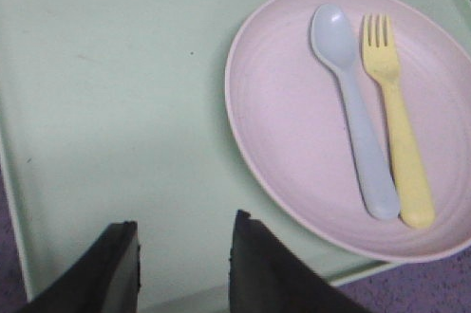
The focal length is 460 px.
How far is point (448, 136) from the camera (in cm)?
33.4
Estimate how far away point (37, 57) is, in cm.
29.8
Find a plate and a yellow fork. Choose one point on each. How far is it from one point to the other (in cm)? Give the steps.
Plate: pixel (284, 106), depth ≈ 31.8 cm
Yellow fork: pixel (379, 54), depth ≈ 35.1 cm
Offset in the image plane ≈ 8.8 cm
Depth offset = 35.1 - 31.8 = 3.3 cm
Total distance = sqrt(offset in the image plane^2 + depth offset^2) = sqrt(8.8^2 + 3.3^2) = 9.4 cm
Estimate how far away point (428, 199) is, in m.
0.301
